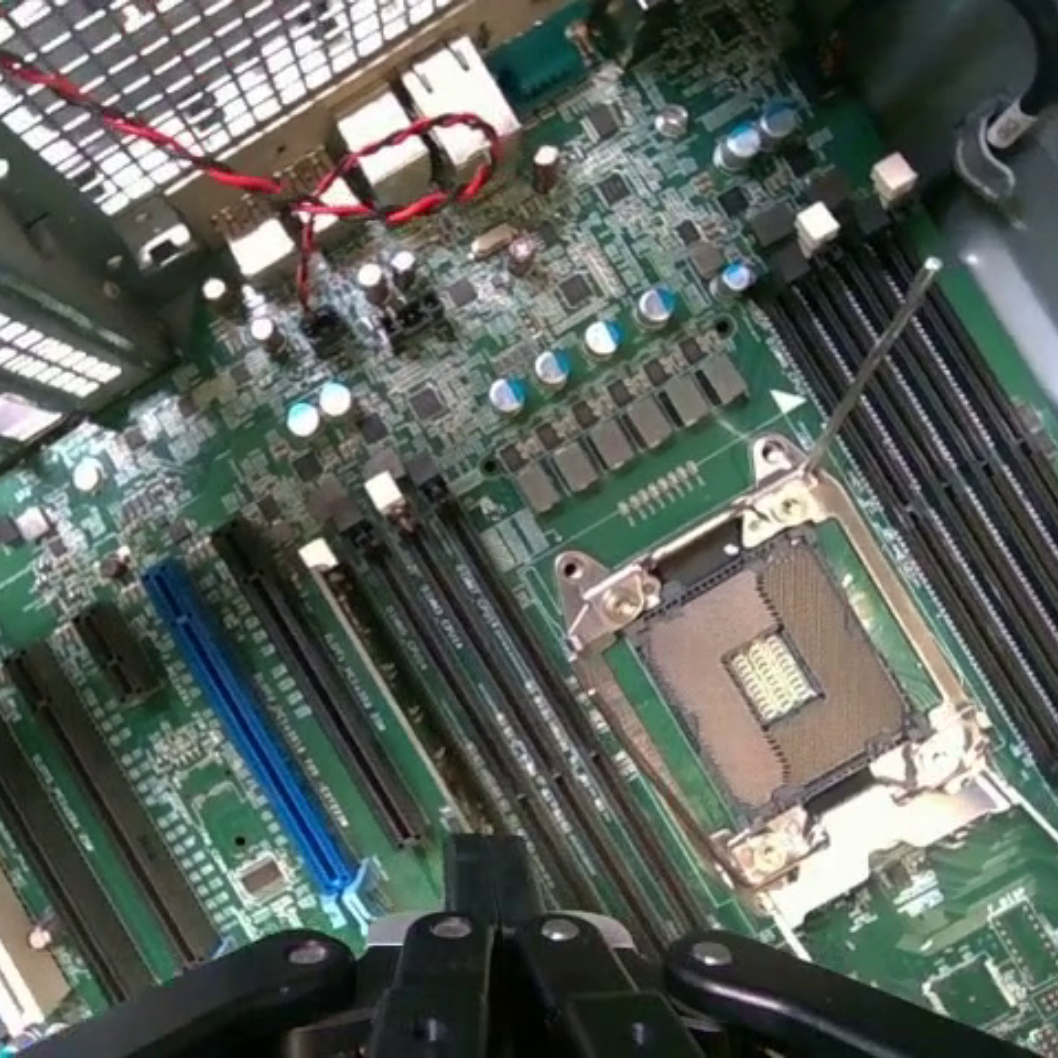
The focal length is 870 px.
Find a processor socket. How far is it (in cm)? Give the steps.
Location: (770, 688)
Endpoints: (637, 768), (915, 601)
Size in the image = sqrt((915 - 637)^2 + (768 - 601)^2) = 324 px
Actual size: about 7.9 cm
Distance = focal length * actual size / size in the image = 870 * 7.9 / 324 = 21.2 cm
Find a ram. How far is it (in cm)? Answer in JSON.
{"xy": [397, 684], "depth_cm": 21.5}
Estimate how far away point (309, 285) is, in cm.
21.8
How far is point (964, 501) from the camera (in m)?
0.20
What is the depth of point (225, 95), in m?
0.17
